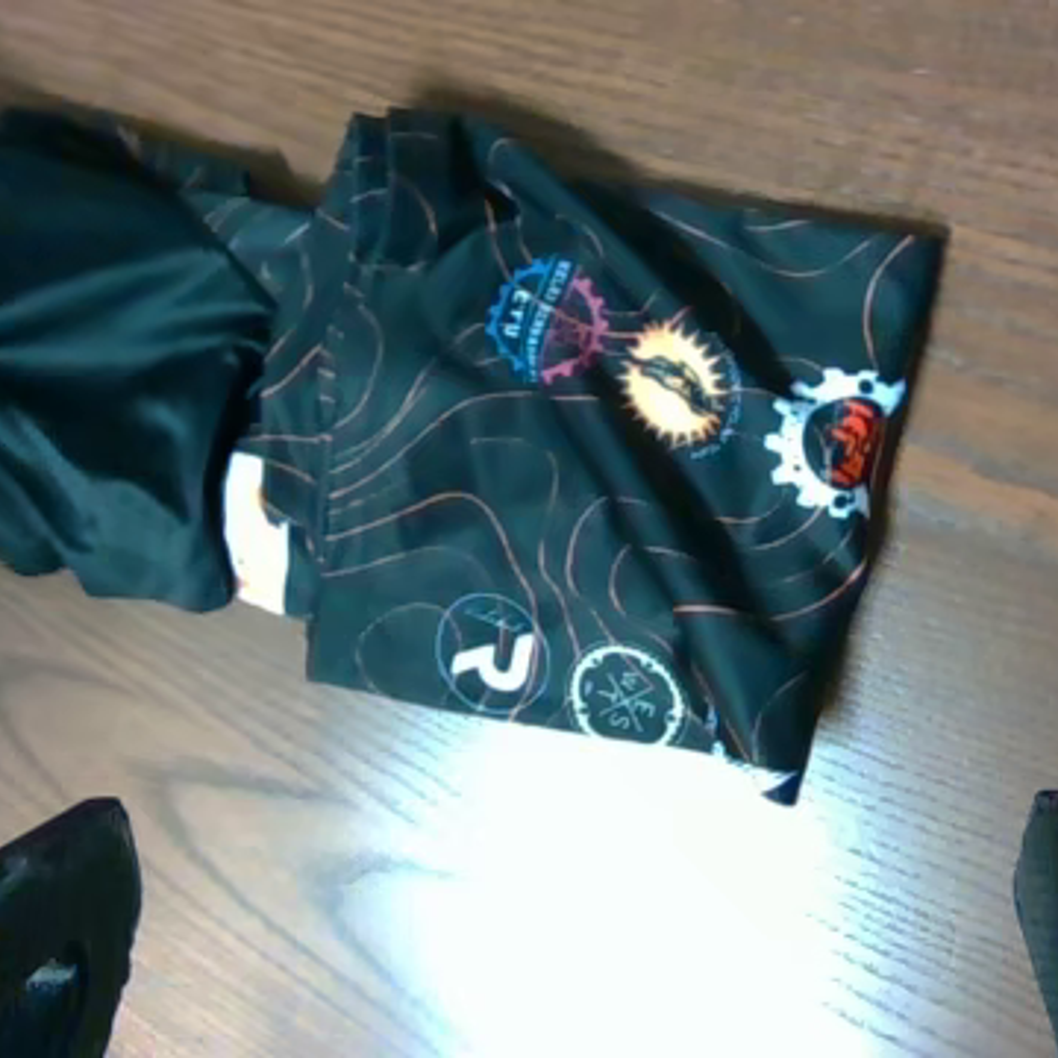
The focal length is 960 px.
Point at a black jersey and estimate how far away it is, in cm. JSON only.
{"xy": [562, 412], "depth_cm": 31.3}
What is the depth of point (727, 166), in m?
0.31
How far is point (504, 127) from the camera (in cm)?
33.4
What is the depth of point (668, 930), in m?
0.34
